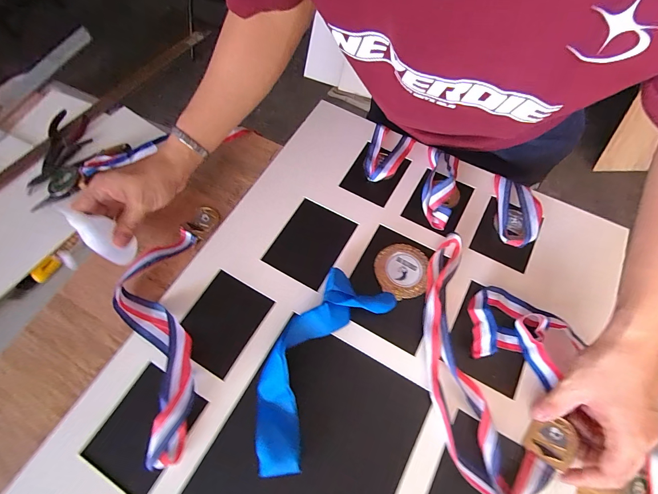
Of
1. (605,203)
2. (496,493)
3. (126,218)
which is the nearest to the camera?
(496,493)

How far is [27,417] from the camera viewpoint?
356 millimetres

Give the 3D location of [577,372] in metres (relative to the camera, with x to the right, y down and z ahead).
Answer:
(0.238, 0.120, 0.312)

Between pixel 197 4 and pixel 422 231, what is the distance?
1.983 metres

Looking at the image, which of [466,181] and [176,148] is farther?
[466,181]

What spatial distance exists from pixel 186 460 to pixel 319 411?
0.148 meters

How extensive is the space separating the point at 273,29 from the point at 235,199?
0.727ft

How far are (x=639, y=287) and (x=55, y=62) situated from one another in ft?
3.053

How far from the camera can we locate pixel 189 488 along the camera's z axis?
33.2cm

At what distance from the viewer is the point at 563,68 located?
0.240 meters

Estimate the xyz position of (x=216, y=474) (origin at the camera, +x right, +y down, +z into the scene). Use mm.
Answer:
(-117, 239, 342)

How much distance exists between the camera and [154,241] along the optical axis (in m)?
0.441

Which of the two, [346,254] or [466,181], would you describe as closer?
[346,254]

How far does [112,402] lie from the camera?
36.3 centimetres

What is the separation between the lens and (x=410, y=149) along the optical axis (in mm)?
501

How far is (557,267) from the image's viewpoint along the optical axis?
0.431m

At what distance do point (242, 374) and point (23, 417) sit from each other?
9.36 inches

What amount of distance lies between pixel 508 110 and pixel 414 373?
0.290m

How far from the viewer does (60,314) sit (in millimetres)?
398

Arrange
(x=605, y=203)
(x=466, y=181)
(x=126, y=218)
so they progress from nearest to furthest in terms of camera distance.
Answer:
(x=126, y=218), (x=466, y=181), (x=605, y=203)

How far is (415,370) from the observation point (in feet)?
1.239

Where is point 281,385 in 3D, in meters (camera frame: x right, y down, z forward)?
(-0.051, 0.149, 0.350)

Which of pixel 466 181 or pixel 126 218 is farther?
pixel 466 181
